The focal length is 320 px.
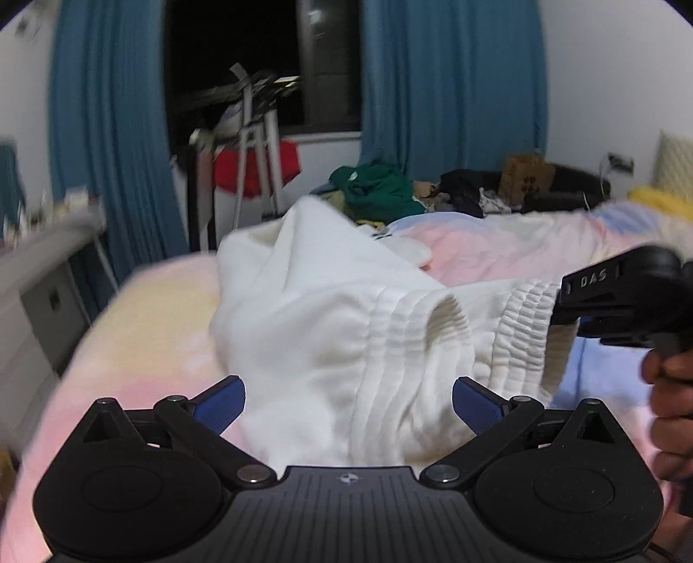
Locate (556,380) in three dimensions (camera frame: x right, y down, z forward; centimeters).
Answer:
(16.0, 6.2, 20.8)

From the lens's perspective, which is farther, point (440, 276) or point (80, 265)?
point (80, 265)

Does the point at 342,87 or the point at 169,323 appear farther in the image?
the point at 342,87

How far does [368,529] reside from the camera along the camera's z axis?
0.05 m

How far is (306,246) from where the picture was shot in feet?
1.33

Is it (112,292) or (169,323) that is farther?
(112,292)

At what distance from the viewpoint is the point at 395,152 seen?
5.792 feet

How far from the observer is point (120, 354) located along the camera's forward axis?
366 millimetres

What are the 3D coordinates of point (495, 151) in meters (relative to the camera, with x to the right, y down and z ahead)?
(0.973, -1.004, 1.848)

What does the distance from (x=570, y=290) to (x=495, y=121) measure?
2.13 m

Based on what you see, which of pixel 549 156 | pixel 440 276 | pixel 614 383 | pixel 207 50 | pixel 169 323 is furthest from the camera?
pixel 549 156

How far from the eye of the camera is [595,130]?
4.516ft

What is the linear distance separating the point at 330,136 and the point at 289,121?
1.081 feet

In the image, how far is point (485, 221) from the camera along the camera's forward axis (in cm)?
76.4

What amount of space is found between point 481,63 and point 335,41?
94.0cm

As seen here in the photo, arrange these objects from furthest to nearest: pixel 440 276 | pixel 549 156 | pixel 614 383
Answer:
pixel 549 156
pixel 440 276
pixel 614 383

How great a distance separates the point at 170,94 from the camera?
1.49 meters

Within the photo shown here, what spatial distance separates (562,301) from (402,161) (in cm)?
182.7

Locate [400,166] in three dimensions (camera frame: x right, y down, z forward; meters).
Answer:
(0.300, -0.802, 1.800)

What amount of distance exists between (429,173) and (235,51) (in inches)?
59.31

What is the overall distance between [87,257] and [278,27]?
6.202ft

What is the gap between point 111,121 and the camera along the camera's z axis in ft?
4.15

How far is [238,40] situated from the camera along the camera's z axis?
1.47m
